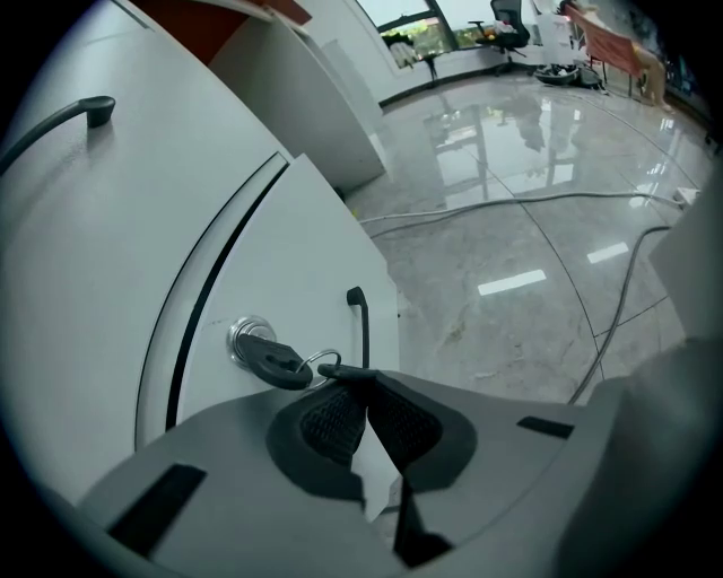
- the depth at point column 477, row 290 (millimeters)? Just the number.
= 247
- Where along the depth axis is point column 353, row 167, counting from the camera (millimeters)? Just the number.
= 573
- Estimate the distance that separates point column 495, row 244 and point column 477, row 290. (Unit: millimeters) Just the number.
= 101
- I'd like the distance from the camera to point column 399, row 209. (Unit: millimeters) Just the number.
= 439
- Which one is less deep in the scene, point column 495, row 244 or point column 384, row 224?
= point column 495, row 244
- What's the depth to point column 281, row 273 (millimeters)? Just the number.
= 110
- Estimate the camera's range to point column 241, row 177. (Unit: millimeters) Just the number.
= 83
